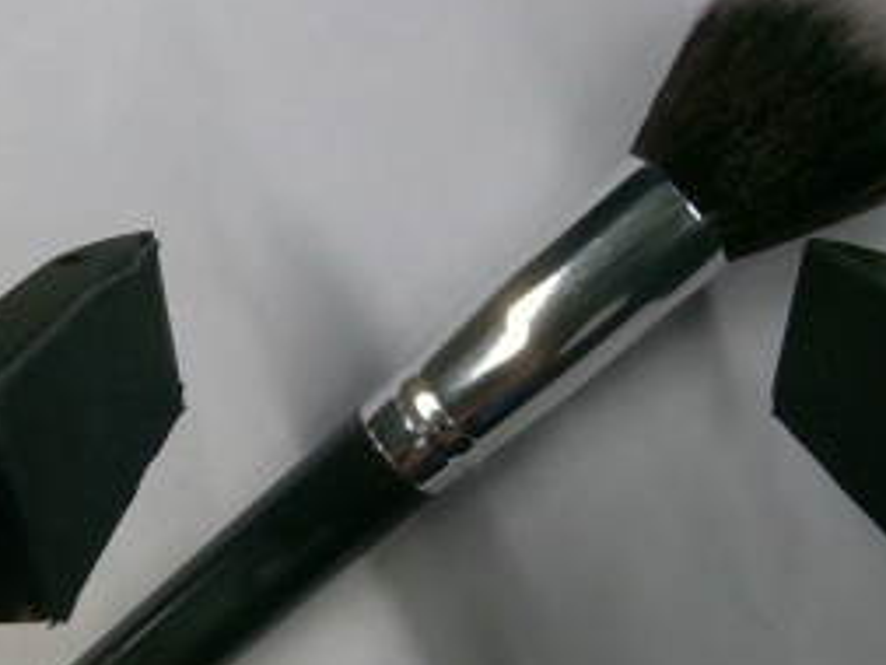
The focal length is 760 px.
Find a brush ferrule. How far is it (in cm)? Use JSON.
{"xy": [632, 257], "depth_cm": 9.7}
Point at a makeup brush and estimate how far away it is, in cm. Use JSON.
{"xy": [796, 113], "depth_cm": 8.9}
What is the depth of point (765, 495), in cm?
11.2
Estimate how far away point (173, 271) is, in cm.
12.7
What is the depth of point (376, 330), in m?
0.12
